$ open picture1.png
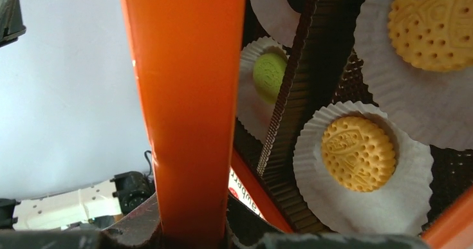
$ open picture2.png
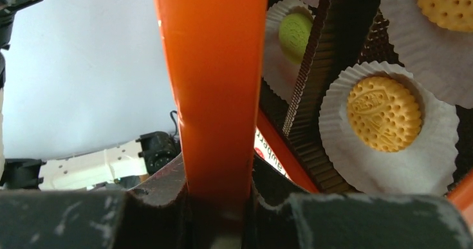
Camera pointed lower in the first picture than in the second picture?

No.

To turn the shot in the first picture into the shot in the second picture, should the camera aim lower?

Yes.

